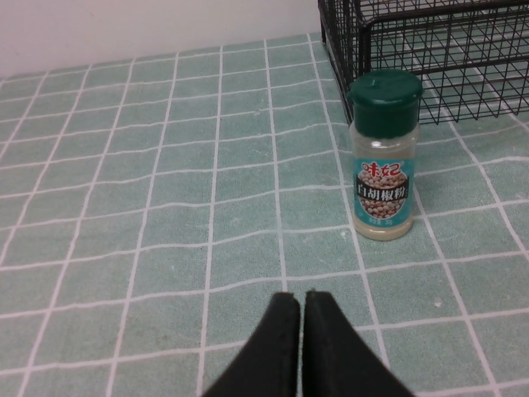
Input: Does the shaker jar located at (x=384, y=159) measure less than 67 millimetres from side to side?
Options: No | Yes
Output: Yes
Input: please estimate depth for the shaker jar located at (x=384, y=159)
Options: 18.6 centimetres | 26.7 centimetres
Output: 26.7 centimetres
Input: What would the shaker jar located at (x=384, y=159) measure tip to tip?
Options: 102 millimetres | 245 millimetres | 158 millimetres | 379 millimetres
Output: 102 millimetres
